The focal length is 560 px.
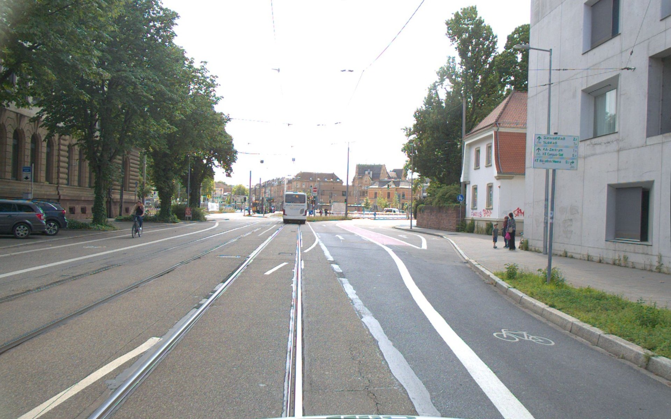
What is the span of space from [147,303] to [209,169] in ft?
169

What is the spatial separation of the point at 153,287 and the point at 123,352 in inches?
176

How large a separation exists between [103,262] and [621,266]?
608 inches

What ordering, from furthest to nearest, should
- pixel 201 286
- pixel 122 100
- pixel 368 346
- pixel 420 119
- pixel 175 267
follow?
pixel 420 119
pixel 122 100
pixel 175 267
pixel 201 286
pixel 368 346

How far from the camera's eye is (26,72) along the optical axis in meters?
21.1

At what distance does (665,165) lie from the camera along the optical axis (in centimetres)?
1698

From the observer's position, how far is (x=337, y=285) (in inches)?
459

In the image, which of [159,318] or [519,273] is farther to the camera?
[519,273]

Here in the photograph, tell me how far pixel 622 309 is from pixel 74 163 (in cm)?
4178

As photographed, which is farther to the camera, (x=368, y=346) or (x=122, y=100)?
(x=122, y=100)

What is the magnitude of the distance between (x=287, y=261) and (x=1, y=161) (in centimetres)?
2458

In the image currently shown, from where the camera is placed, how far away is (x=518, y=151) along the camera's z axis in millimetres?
42570

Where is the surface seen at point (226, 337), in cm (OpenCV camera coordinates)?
(-137, 150, 677)

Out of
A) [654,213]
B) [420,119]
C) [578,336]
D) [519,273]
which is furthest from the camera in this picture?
[420,119]

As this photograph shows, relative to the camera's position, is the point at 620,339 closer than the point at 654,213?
Yes

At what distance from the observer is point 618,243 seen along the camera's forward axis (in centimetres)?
1938

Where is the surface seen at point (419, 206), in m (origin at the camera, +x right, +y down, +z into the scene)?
(9.16, 0.07, 66.06)

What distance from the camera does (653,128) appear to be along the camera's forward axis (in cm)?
1794

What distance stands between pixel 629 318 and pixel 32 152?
37.8 metres

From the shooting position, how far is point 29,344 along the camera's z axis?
6172mm

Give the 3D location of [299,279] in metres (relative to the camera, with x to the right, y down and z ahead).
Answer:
(-0.94, 1.58, 12.75)

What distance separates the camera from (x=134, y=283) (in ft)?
35.8

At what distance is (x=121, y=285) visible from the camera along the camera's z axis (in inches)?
421
